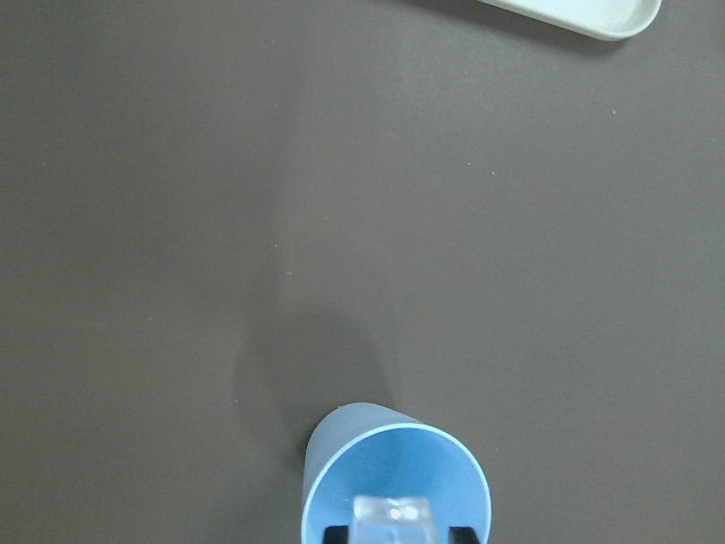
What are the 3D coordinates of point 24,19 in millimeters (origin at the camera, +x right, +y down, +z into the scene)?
(-163, -123, 252)

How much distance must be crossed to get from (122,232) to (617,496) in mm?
318

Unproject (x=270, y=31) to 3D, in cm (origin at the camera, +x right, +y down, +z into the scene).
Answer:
(-4.9, -12.8, 27.6)

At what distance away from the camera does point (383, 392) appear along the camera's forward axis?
28.7 centimetres

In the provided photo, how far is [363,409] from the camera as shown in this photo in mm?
259

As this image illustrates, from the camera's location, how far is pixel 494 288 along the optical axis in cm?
30.1

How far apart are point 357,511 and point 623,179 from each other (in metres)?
0.261

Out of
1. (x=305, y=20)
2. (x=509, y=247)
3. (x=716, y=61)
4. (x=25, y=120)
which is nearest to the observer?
(x=25, y=120)

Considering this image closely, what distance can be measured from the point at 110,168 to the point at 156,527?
180mm

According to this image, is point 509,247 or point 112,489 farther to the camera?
point 509,247

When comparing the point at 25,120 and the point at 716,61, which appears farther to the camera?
the point at 716,61

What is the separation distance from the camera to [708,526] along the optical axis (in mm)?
330

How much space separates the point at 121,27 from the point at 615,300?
31.0 cm

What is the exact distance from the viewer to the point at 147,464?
26.2 cm

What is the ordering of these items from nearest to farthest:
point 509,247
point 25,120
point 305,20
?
point 25,120
point 305,20
point 509,247

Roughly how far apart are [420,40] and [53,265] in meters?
0.224

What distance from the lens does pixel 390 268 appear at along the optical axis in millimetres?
288

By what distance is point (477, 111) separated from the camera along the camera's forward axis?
300 millimetres

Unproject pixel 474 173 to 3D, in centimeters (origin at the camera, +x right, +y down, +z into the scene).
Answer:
(6.3, -5.7, 29.9)

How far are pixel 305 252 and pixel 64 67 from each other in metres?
0.147

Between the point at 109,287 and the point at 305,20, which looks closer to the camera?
the point at 109,287

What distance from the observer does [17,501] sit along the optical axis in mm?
249

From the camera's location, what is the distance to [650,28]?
0.324 meters
